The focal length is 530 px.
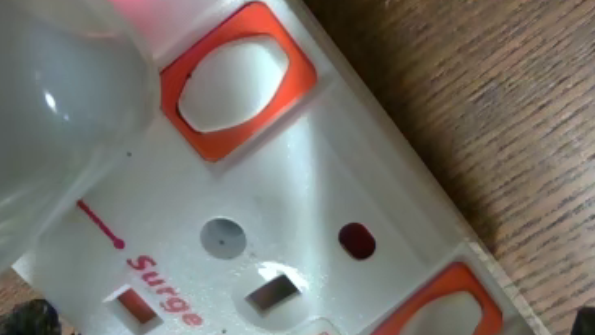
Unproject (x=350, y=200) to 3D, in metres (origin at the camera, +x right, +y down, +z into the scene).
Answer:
(0.008, 0.005, 0.083)

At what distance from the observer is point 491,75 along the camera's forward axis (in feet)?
0.316

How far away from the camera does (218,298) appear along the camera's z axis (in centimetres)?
9.1

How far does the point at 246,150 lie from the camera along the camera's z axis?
80mm

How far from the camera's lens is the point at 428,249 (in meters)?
0.087

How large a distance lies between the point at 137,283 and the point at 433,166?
59 millimetres

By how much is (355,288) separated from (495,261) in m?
0.040

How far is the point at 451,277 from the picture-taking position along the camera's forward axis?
90 millimetres

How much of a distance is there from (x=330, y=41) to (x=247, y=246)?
0.128 feet

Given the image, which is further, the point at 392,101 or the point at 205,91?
the point at 392,101

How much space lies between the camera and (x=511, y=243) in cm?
11.0

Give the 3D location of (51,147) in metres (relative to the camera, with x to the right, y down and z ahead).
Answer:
(-0.024, -0.002, 0.053)

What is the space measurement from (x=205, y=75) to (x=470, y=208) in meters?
0.062

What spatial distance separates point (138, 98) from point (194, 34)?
0.021 m

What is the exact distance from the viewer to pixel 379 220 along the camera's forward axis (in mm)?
85

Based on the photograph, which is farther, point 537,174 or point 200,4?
point 537,174

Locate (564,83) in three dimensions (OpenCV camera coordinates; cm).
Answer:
(5.0, -1.6, 9.6)

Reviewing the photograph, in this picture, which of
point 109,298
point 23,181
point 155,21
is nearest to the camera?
point 23,181

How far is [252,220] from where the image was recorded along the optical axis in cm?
8.5

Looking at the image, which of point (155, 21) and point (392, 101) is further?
point (392, 101)

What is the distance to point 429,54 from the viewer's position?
96 mm

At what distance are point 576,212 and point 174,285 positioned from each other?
8.0 cm

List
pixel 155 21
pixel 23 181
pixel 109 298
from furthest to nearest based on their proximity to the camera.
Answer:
pixel 109 298 > pixel 155 21 > pixel 23 181
